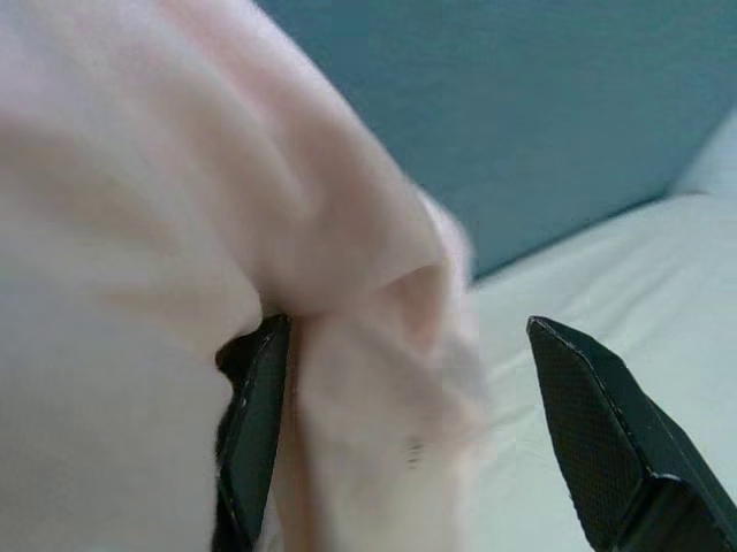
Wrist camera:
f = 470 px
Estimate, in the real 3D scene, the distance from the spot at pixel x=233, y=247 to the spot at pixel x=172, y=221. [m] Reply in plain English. Roughly 0.020m in a straight line.
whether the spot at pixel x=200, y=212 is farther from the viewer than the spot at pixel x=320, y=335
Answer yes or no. no
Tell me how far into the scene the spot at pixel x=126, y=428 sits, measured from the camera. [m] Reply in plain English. Looks like 0.058m.
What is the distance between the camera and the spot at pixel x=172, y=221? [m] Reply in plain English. The depth is 0.067m.
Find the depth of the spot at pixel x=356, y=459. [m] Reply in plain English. 0.115m, roughly.
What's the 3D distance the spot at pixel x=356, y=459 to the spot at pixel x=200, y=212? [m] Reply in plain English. About 0.072m, straight-line.
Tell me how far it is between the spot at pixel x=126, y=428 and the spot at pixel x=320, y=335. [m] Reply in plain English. 0.053m
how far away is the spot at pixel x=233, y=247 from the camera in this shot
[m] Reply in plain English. 0.087m, roughly.
